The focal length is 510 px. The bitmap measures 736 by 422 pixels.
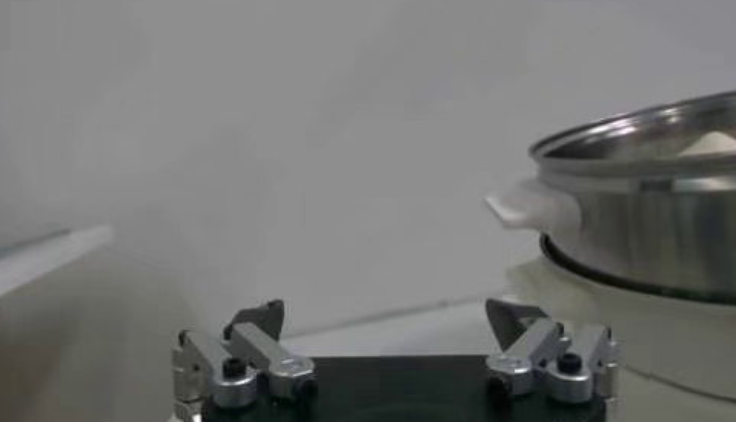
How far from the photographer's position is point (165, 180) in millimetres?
664

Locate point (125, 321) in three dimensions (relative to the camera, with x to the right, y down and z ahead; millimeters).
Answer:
(-340, 154, 703)

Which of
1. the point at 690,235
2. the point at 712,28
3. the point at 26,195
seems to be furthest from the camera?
the point at 26,195

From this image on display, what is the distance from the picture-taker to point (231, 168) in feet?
2.159

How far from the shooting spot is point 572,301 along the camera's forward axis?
308 millimetres

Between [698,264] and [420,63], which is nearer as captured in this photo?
[698,264]

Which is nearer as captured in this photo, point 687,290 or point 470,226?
point 687,290

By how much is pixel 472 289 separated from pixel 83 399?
0.578m

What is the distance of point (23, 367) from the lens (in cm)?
72.2

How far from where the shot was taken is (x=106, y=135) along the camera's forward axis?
2.150 ft

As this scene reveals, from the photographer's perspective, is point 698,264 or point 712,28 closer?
point 698,264

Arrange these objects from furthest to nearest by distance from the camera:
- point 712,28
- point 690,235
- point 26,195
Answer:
point 26,195, point 712,28, point 690,235

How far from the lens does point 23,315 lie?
0.707 m

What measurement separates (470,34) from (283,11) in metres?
0.234

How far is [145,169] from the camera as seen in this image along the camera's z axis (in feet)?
2.173

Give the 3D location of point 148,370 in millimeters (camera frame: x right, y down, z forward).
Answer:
(-312, 226, 716)

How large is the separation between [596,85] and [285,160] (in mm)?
401

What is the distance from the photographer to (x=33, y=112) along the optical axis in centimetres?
65.3

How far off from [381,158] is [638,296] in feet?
1.370

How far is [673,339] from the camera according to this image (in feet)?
0.865

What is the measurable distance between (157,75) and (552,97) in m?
0.501

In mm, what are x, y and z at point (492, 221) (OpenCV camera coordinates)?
(160, 13, 659)

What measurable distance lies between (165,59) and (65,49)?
5.26 inches
